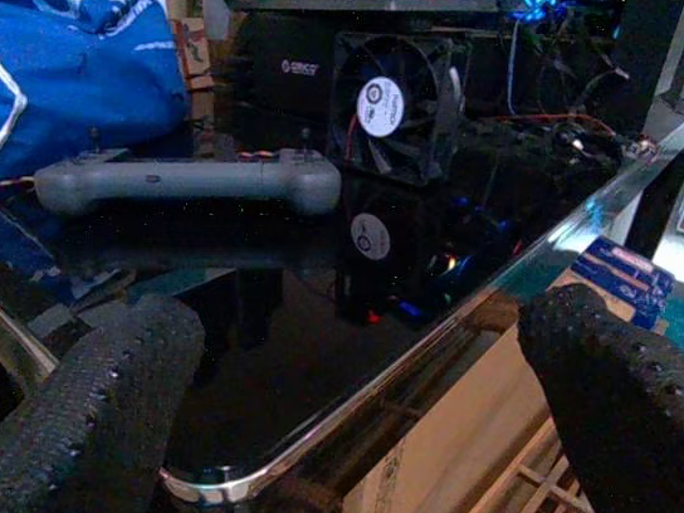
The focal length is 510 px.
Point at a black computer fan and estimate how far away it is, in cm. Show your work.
Position in the image: (397, 121)
Edges: (392, 177), (400, 37)
Size in the image = √((400 − 392)² + (177 − 37)²) = 140 px
True size ≈ 11.2 cm
Depth = focal length × true size ÷ size in the image = 510 × 11.2 ÷ 140 = 40.8 cm
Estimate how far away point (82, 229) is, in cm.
33.9
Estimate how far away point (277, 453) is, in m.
0.184
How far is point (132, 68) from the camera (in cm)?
47.1
